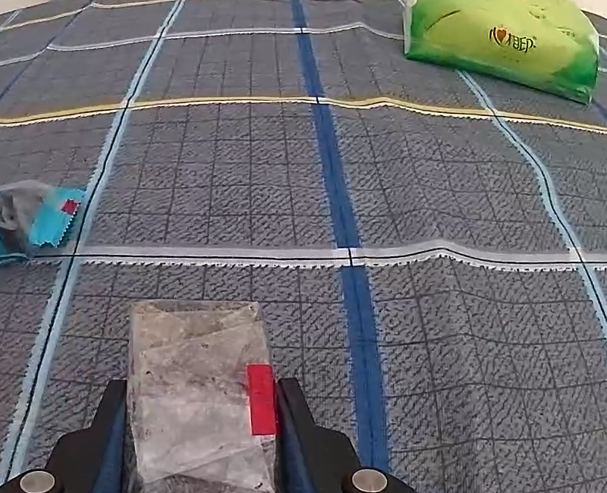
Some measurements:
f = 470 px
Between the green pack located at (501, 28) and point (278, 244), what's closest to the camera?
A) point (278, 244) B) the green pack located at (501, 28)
A) point (278, 244)
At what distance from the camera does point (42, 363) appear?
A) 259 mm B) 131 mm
B) 131 mm
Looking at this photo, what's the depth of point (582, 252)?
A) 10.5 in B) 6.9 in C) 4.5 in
B) 6.9 in
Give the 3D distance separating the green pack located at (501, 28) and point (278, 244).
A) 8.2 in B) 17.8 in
A) 8.2 in
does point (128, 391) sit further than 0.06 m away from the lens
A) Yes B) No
A) Yes
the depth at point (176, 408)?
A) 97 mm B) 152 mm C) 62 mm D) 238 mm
A) 97 mm
